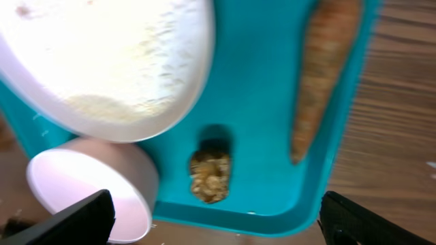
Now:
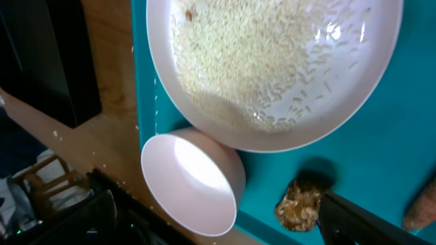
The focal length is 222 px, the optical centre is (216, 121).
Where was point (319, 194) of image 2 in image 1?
[215, 160]
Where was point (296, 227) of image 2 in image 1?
[214, 198]
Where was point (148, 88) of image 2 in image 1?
[20, 109]
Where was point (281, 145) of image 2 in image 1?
[168, 124]
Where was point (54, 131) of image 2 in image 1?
out of view
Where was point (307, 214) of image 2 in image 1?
[216, 183]
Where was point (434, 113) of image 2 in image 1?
[275, 55]
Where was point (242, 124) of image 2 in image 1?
[130, 115]
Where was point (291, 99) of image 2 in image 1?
[161, 76]
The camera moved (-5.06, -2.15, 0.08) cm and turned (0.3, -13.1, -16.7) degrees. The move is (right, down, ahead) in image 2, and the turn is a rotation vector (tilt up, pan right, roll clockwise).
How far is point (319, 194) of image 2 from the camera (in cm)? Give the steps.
Match in image 1: (215, 160)
Lens distortion: small
With the camera's turn undone = (215, 160) rotated by (-0.3, 13.1, 16.7) degrees = (254, 167)
Disparity in x = 254 - 319 = -65 px
Pixels from centre = 254 - 216 = 38 px
Depth = (focal length · move right - pixels from centre · move ahead) / disparity = (222 · (-5.06) - 38 · 0.08) / (-65) = (-1123.32 - 3.04) / (-65) = -1126.36 / (-65) = 17.3 cm
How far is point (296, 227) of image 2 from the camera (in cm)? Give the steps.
Match in image 1: (214, 198)
Lens distortion: small
With the camera's turn undone = (214, 198) rotated by (-0.3, 13.1, 16.7) degrees = (242, 204)
Disparity in x = 242 - 296 = -54 px
Pixels from centre = 242 - 216 = 26 px
Depth = (focal length · move right - pixels from centre · move ahead) / disparity = (222 · (-5.06) - 26 · 0.08) / (-54) = (-1123.32 - 2.08) / (-54) = -1125.4 / (-54) = 20.8 cm
